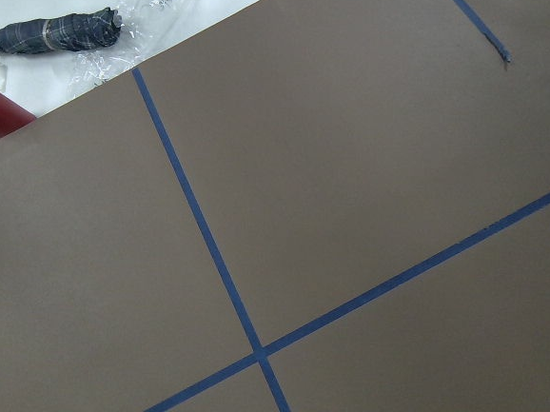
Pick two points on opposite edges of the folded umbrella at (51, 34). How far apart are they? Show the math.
True span ~ 4.9 cm
Edge pixels: (49, 19), (54, 50)
Span in pixels = sqrt((54 - 49)**2 + (50 - 19)**2) = 31 px
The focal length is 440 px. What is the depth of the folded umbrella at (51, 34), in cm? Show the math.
Distance = focal length * true span / span in pixels = 440 * 4.9 / 31 = 69.5 cm
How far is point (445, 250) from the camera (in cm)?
45.9
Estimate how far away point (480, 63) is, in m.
0.517
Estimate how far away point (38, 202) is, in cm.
55.3
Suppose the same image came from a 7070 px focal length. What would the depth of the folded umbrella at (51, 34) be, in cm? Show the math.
Distance = focal length * true span / span in pixels = 7070 * 4.9 / 31 = 1117.5 cm
